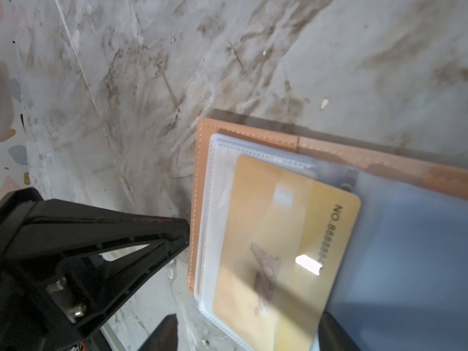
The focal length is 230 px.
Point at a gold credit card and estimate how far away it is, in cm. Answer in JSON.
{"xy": [287, 247], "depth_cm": 10.0}
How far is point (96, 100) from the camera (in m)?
0.212
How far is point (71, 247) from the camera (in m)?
0.105
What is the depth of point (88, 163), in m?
0.245
